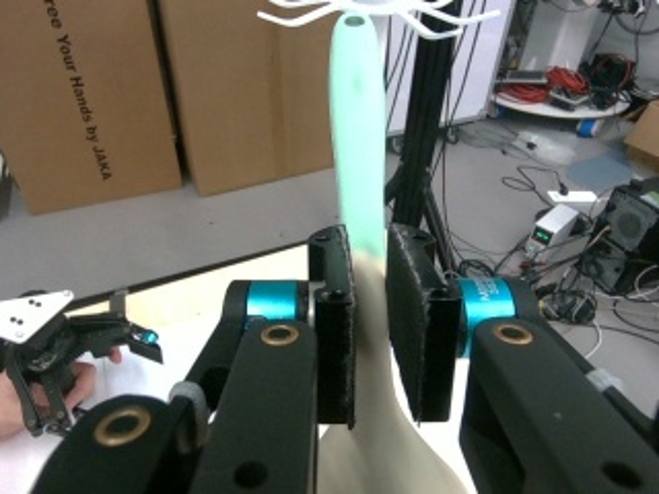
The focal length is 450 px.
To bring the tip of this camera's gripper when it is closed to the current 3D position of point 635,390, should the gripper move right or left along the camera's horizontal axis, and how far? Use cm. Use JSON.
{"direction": "right", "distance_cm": 87.1}

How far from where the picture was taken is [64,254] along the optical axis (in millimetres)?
1614

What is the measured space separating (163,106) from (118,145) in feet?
0.783

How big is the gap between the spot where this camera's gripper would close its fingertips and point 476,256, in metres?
1.681

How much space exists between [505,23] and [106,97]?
1880 mm

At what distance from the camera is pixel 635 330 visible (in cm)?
146.3

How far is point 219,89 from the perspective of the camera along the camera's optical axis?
1.660 metres

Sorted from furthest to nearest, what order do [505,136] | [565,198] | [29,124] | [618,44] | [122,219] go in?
[618,44] > [505,136] > [565,198] > [122,219] > [29,124]

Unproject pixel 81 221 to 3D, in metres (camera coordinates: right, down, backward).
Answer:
(-0.999, -0.104, -1.774)

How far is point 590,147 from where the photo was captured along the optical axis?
2388 millimetres

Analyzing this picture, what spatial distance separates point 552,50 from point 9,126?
2.665 meters

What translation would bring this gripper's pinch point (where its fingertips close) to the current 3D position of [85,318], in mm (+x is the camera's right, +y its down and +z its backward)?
(-258, 67, -342)

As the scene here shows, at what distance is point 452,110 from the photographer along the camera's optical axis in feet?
7.636

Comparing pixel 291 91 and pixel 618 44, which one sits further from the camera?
pixel 618 44

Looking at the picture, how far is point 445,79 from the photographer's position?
1.178m

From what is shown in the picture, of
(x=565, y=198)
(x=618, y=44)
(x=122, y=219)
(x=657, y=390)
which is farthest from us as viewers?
(x=618, y=44)

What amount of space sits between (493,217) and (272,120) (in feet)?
3.295

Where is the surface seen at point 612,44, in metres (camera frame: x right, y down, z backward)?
(1.776, -1.275, -2.822)

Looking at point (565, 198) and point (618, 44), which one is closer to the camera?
point (565, 198)

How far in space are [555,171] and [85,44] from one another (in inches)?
81.20

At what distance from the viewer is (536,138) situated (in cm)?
244.2

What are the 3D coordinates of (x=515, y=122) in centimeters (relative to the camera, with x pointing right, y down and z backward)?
(108.2, -72.5, -261.4)

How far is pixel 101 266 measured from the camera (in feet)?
5.168

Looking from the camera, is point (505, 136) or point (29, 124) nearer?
point (29, 124)

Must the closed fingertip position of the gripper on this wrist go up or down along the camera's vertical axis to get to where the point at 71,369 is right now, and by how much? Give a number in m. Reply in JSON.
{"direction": "down", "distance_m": 0.124}

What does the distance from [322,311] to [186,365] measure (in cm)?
51.0

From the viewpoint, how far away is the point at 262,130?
6.033ft
